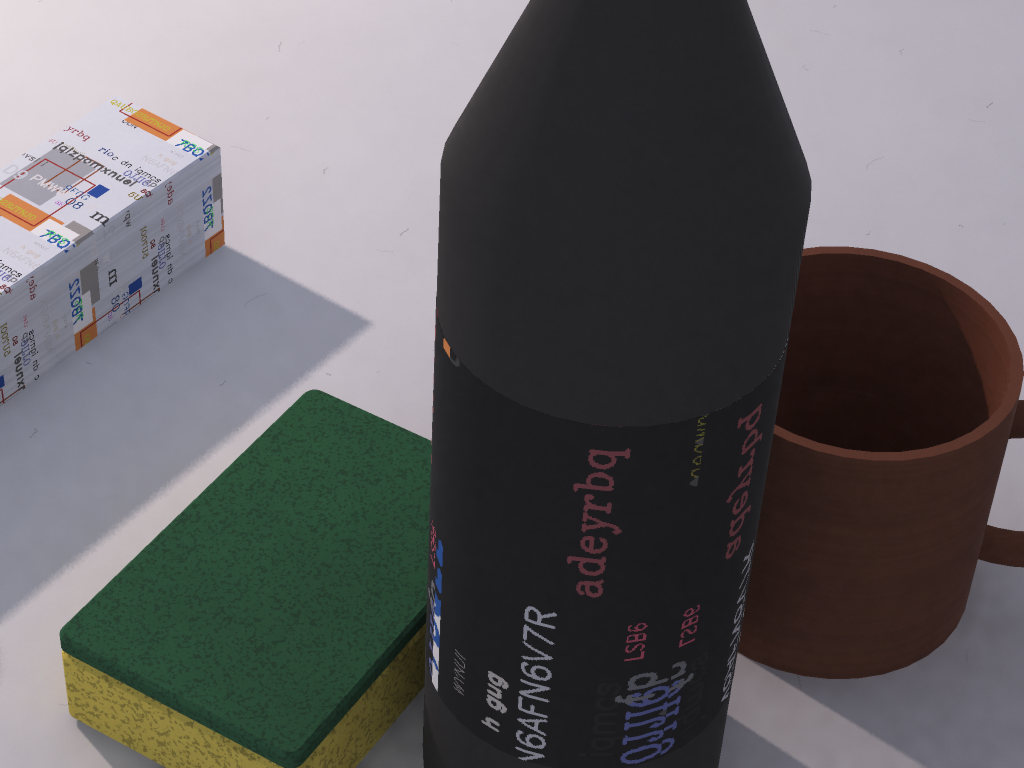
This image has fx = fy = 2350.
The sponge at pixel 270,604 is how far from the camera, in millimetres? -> Looks like 596 millimeters.
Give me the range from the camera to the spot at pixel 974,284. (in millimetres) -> Depth: 756 millimeters.
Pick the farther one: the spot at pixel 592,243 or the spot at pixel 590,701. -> I think the spot at pixel 590,701.
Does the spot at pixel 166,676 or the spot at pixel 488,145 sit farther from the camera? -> The spot at pixel 166,676 is further.
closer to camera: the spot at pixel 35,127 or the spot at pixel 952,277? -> The spot at pixel 952,277 is nearer.
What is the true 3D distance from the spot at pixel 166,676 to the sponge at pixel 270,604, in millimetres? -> Just about 34 millimeters.
